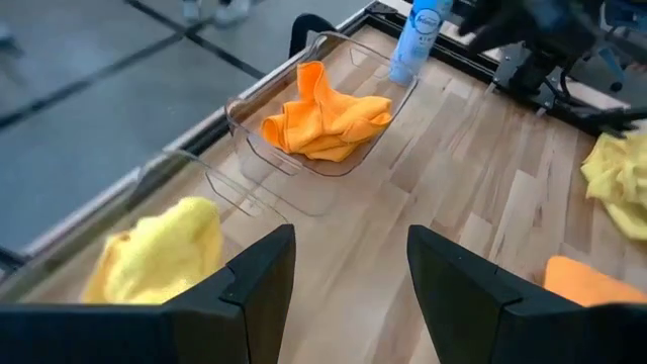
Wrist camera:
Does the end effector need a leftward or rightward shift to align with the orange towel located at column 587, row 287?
The orange towel located at column 587, row 287? right.
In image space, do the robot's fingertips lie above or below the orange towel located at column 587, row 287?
The robot's fingertips appear above the orange towel located at column 587, row 287 in the frame.
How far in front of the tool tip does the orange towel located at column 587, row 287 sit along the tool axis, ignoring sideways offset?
Roughly 9.1 in.
